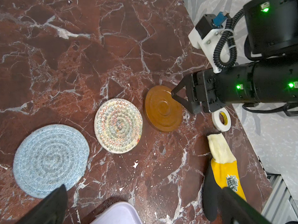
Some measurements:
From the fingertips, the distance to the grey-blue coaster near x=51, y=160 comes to 9 inches.
